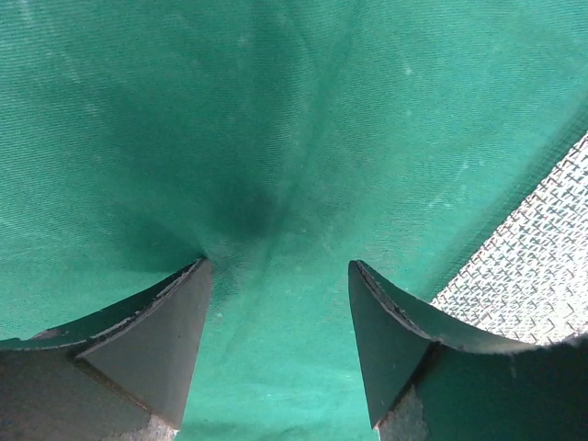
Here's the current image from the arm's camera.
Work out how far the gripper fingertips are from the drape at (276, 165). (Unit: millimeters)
44mm.

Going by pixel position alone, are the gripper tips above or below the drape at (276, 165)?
Below.

